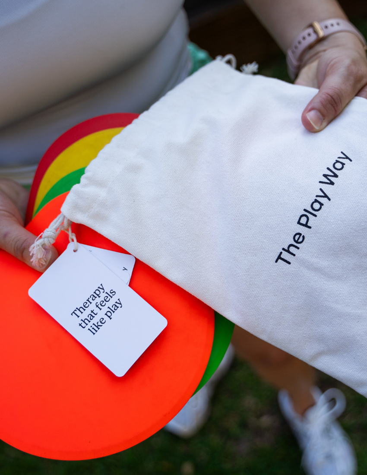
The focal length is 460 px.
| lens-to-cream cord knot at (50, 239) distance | 34.7 cm |
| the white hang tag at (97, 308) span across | 5.5 cm |
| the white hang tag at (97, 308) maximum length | 9.5 cm |
